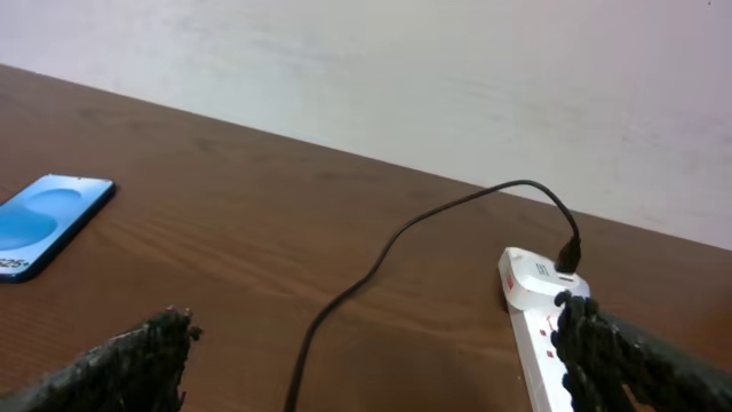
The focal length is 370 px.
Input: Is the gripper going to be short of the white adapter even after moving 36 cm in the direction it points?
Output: nope
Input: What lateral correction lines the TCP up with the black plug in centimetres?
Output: right by 18.6 cm
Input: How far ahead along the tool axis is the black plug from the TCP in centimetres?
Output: approximately 21.5 cm
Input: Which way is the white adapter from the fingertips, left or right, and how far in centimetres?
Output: right by 14.9 cm
